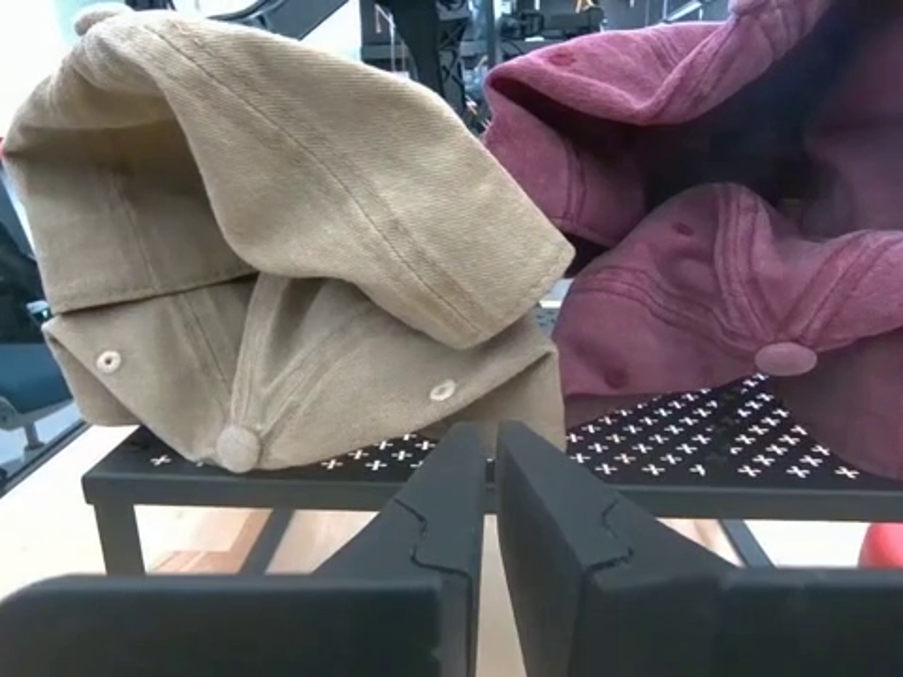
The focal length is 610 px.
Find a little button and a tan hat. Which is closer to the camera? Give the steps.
Little button: at (787, 358), depth ≈ 22.9 cm
Tan hat: at (301, 256), depth ≈ 18.9 cm
Depths: 18.9 < 22.9
Closer: tan hat
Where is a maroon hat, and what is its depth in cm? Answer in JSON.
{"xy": [779, 157], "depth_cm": 26.5}
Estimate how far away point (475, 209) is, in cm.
18.3
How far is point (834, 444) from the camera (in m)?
0.24
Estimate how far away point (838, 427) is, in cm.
24.2
